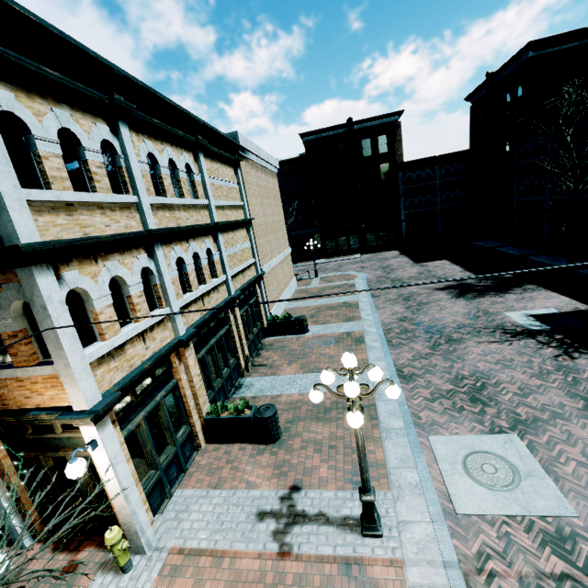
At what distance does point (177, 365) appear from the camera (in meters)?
7.85

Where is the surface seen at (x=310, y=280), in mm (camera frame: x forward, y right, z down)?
(27328, 1580, -1238)

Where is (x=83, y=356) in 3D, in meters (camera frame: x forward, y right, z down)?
(5.03, -3.61, 1.06)

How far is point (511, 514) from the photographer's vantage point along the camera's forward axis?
555cm

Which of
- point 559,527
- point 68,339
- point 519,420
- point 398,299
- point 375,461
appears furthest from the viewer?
point 398,299

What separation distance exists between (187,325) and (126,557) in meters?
5.04

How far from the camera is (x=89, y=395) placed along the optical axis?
506 centimetres

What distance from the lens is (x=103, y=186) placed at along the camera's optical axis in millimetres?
6113

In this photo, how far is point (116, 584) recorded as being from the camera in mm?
5445

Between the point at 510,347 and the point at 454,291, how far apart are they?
298 inches

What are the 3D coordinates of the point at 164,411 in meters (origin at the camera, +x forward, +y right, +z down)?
(7.32, -3.22, 2.92)

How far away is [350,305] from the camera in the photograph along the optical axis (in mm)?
18562

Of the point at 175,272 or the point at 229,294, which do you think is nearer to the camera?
the point at 175,272

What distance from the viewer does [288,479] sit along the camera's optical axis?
277 inches

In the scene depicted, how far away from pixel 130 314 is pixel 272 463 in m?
5.08

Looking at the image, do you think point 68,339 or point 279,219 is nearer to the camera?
point 68,339

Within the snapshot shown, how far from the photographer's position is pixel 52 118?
17.0 feet

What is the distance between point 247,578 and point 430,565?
316 cm

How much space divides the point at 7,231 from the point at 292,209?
1532 inches

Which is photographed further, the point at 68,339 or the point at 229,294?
the point at 229,294

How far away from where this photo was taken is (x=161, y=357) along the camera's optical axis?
6965mm

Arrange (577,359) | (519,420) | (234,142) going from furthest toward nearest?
(234,142)
(577,359)
(519,420)

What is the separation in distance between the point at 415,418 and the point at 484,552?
345cm
